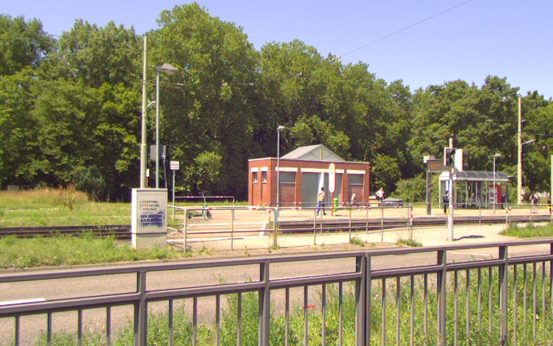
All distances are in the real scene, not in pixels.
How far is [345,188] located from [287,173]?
16.0 feet

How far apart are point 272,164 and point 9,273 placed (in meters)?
24.0

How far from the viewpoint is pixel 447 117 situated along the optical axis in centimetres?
6128

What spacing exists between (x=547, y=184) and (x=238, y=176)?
43028mm

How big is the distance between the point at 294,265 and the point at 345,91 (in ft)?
202

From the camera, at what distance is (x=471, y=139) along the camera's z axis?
64849mm

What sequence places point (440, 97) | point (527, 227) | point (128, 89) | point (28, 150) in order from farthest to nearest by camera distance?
point (440, 97)
point (128, 89)
point (28, 150)
point (527, 227)

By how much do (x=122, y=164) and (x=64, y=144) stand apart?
21.2 ft

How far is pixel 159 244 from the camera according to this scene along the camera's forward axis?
11.4 meters

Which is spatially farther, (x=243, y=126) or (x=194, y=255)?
(x=243, y=126)

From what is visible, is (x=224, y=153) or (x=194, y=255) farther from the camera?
(x=224, y=153)

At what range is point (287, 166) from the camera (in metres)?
33.3

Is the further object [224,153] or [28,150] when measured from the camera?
[224,153]

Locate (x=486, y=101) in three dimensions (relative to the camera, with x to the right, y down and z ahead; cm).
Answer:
(2492, -815, 6025)

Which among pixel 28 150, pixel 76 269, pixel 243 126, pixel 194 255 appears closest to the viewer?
pixel 76 269

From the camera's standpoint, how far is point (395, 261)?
11126mm

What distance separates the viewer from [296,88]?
69512 millimetres

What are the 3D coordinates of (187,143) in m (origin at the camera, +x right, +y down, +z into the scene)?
(-9.59, -3.03, 53.52)

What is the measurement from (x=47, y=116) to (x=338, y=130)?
37.3 metres

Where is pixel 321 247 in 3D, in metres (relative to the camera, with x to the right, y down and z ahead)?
(1.17, 1.88, 13.08)

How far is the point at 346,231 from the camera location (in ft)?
54.0

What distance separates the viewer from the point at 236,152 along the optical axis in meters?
60.0

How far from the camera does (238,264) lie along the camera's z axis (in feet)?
34.5
